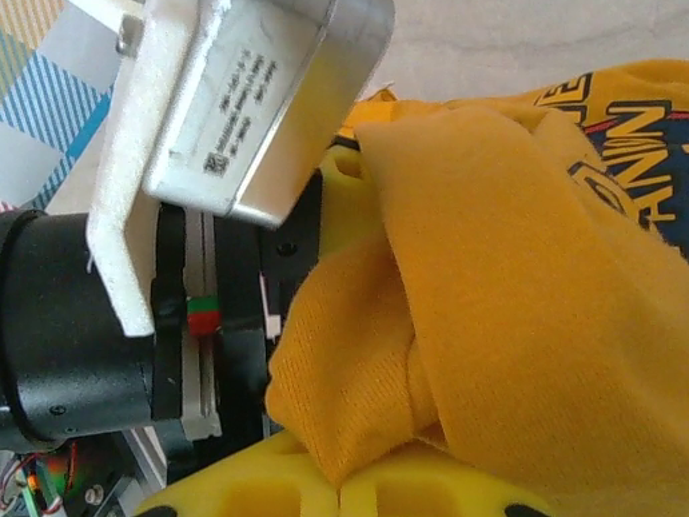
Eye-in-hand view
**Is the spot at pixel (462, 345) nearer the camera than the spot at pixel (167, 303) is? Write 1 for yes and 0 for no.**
1

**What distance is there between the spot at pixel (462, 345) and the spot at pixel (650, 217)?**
About 162 mm.

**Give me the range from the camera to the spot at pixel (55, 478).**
Roughly 403 mm from the viewpoint.

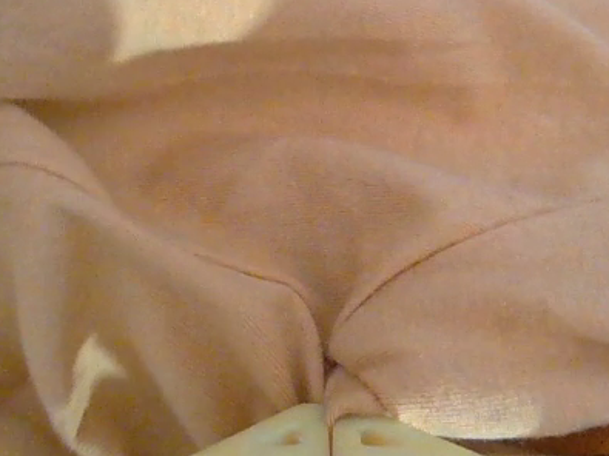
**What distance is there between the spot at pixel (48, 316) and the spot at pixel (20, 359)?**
About 11 mm.

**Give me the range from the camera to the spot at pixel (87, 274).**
Roughly 95 mm from the viewpoint.

